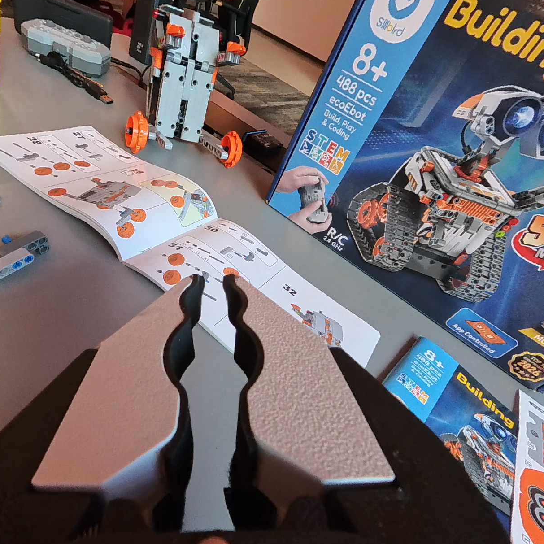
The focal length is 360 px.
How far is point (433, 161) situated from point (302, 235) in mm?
132

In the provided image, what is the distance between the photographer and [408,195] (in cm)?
35.1

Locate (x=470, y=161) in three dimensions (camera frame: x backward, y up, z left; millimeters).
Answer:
(-321, 83, -150)

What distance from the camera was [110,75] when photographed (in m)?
0.53

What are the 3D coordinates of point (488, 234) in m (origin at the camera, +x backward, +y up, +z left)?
(-0.332, 0.027, -0.172)

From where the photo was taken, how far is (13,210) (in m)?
0.25

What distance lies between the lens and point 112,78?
0.53 metres

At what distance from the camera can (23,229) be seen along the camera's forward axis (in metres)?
0.24

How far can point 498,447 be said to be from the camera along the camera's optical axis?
276mm

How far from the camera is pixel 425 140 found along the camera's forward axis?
13.02 inches

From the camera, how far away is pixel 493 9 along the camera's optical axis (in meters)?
0.29

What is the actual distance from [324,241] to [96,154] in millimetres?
249

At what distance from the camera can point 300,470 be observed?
6.4 cm

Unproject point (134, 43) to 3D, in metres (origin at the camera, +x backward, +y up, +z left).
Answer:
(-0.626, 0.382, 0.239)
